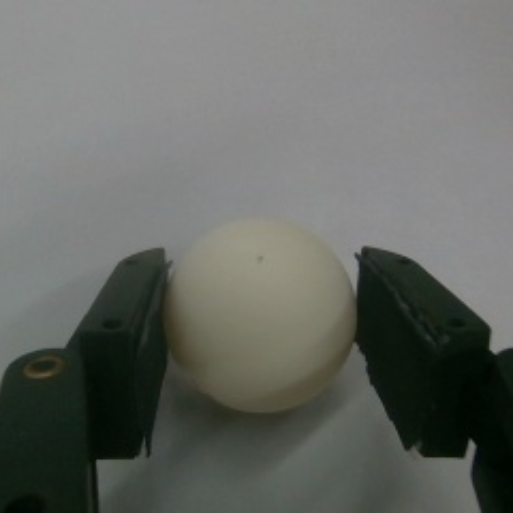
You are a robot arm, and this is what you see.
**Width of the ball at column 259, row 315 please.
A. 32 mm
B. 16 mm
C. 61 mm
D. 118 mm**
A. 32 mm

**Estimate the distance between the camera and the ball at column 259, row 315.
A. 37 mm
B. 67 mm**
B. 67 mm

